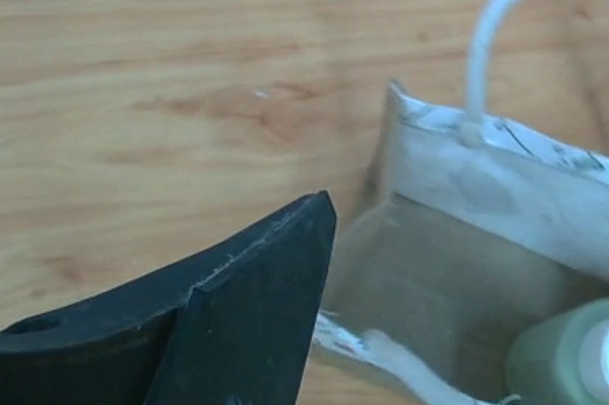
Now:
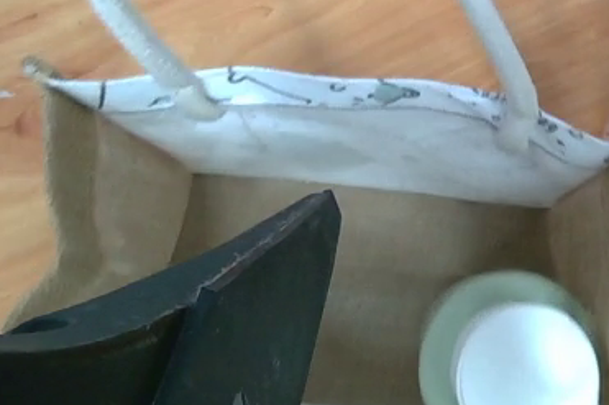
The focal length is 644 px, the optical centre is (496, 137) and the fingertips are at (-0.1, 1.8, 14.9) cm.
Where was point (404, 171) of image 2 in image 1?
[535, 227]
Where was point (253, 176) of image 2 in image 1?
[422, 203]
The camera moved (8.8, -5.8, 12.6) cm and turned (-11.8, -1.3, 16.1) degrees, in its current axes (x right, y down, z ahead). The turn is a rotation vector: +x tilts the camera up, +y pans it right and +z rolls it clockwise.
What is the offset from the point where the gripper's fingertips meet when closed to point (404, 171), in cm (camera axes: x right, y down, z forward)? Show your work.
In image 1: (535, 227)
Lens distortion: small
With the camera's turn undone = (535, 227) rotated by (11.8, 1.3, -16.1) degrees = (554, 79)
Parallax in x = 554 - 404 = 150 px
Pixels from centre = 554 - 496 = 58 px
Depth = (focal length * move right - pixels from centre * move ahead) / parallax = (644 * 8.8 - 58 * 12.6) / 150 = (5667.2 - 730.8) / 150 = 4936.4 / 150 = 32.9 cm
Right of the camera = (x - centre x) * depth / focal length = (404 - 496) * 32.9 / 644 = -4.7 cm
Down from the camera = (y - centre y) * depth / focal length = (171 - 137) * 32.9 / 644 = 1.7 cm
Offset = (right, down, depth) - fingertips = (-4.7, 1.7, 32.9) - (-0.1, 1.8, 14.9) = (-4.6, -0.1, 18.0) cm
Between the fingers? no
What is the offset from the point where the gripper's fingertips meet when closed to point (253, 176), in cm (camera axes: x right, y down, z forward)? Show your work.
In image 1: (422, 203)
Lens distortion: small
With the camera's turn undone = (422, 203) rotated by (11.8, 1.3, -16.1) degrees = (439, 87)
Parallax in x = 439 - 253 = 186 px
Pixels from centre = 439 - 496 = -57 px
Depth = (focal length * move right - pixels from centre * move ahead) / parallax = (644 * 8.8 - (-57) * 12.6) / 186 = (5667.2 - (-718.2)) / 186 = 6385.4 / 186 = 34.3 cm
Right of the camera = (x - centre x) * depth / focal length = (253 - 496) * 34.3 / 644 = -12.9 cm
Down from the camera = (y - centre y) * depth / focal length = (176 - 137) * 34.3 / 644 = 2.1 cm
Offset = (right, down, depth) - fingertips = (-12.9, 2.1, 34.3) - (-0.1, 1.8, 14.9) = (-12.8, 0.3, 19.4) cm
Between the fingers? no
